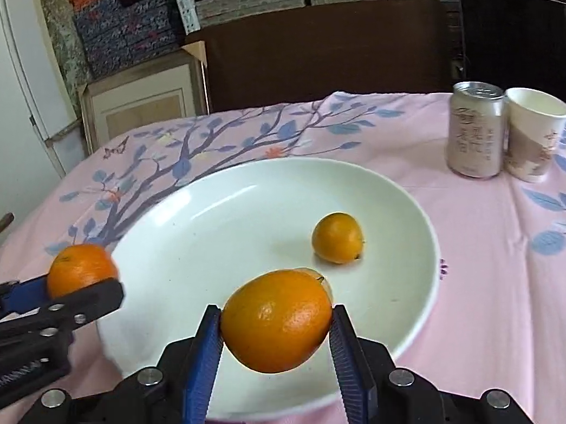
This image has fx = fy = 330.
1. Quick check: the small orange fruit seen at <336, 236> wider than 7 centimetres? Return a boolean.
false
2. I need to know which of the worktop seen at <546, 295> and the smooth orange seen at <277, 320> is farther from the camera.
The worktop is further away.
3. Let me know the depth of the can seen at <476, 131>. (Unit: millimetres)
Somewhere near 270 millimetres.
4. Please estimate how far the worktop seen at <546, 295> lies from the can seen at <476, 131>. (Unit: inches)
About 6.6 inches, straight-line.
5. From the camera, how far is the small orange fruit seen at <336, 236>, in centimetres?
23.3 centimetres.
